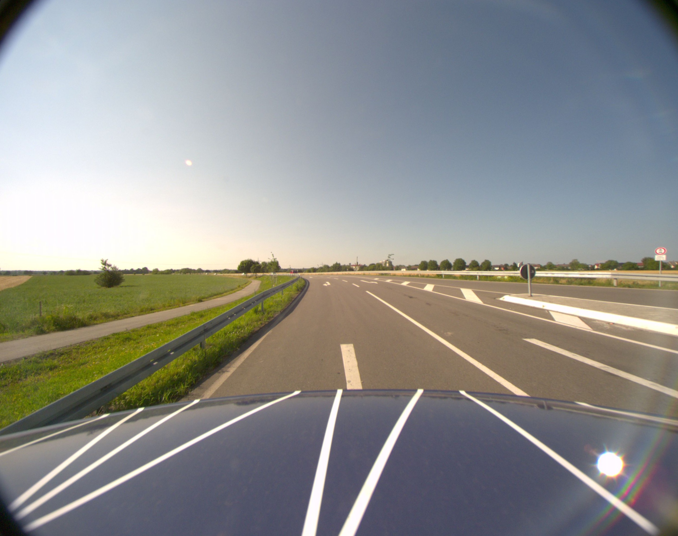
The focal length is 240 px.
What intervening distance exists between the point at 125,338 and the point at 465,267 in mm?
45077

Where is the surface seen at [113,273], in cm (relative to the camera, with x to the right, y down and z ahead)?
(-5233, 73, 5495)

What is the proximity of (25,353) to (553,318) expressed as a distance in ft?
51.3

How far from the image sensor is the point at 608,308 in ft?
23.0

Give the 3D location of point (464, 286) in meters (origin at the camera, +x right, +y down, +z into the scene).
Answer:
(8.27, 1.07, 15.81)

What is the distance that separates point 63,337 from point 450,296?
1641cm

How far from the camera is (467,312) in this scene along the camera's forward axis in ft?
26.1

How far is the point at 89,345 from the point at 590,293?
20276 mm

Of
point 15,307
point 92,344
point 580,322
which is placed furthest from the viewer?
point 15,307

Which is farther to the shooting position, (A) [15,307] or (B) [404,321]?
(A) [15,307]

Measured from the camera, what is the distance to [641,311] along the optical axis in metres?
6.53

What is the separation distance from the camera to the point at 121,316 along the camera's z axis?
14.4m

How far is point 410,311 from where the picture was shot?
8.41 metres

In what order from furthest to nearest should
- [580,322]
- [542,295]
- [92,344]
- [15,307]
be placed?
1. [15,307]
2. [542,295]
3. [92,344]
4. [580,322]

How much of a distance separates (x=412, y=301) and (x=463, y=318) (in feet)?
11.3

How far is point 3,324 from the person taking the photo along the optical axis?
397 inches

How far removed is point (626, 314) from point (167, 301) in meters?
26.3

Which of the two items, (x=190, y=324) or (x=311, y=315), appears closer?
(x=311, y=315)

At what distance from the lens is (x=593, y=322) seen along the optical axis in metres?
6.09

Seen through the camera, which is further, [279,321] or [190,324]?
[190,324]

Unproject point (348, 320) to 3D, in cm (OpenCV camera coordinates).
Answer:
(25, 156, 738)

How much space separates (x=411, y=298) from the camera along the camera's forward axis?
37.8ft

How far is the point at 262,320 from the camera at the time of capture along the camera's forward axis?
26.6 feet
